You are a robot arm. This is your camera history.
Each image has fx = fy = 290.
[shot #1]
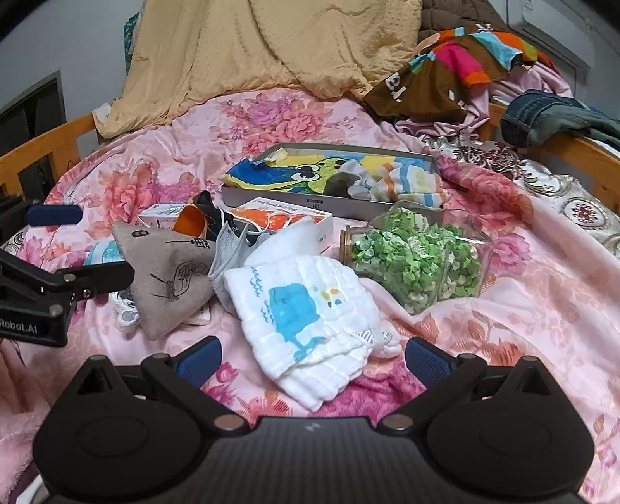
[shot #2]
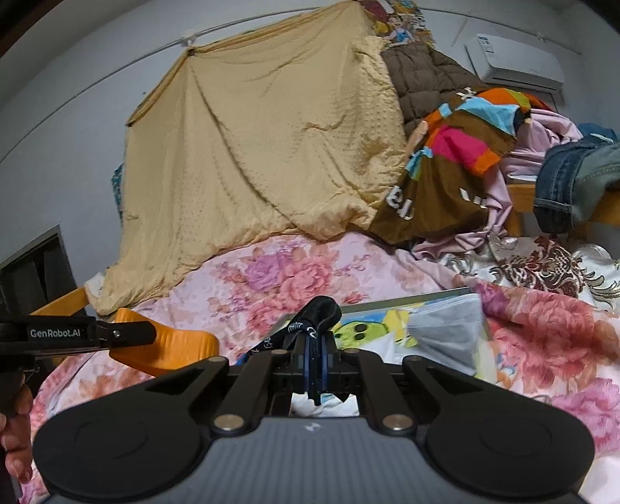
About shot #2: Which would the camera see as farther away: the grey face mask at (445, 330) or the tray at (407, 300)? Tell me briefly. I'd go with the tray.
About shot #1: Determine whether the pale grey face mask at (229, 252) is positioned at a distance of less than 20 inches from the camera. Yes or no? Yes.
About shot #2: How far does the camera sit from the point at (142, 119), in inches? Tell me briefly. About 42.7 inches.
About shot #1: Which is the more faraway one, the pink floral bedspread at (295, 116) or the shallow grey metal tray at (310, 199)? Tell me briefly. The farther one is the pink floral bedspread.
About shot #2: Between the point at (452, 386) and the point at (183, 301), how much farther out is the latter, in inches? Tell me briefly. The point at (183, 301) sits 25.5 inches further back.
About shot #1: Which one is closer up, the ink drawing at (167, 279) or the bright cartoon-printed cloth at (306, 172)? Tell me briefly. The ink drawing is nearer the lens.
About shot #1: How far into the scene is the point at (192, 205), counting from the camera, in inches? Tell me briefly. Maybe 11.2 inches.
